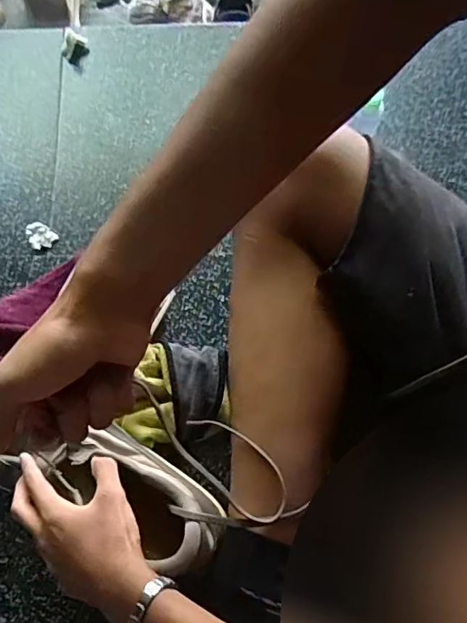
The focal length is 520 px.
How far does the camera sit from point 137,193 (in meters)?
0.303

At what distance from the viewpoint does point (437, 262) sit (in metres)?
0.469

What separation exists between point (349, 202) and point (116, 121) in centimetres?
55.6

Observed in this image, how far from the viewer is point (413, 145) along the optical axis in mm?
892

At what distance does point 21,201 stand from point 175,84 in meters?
0.320

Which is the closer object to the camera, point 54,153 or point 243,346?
point 243,346

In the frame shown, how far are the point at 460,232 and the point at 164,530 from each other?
0.380 m

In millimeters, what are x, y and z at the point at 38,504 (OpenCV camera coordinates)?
(-172, 171, 423)

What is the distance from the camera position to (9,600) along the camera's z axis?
464mm

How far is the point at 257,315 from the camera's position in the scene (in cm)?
48.3

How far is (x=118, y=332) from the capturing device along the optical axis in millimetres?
313

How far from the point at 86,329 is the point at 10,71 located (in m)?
0.782

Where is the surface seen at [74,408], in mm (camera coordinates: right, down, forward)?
(-104, 64, 323)

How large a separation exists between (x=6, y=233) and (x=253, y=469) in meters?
0.572

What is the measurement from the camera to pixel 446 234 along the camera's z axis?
47.7 cm

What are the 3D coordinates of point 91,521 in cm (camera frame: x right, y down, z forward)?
(-11.6, 17.2, 39.1)

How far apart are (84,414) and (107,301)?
0.267 feet

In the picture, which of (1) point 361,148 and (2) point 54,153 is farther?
(2) point 54,153

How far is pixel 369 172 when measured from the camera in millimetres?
486

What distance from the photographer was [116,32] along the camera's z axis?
3.085ft
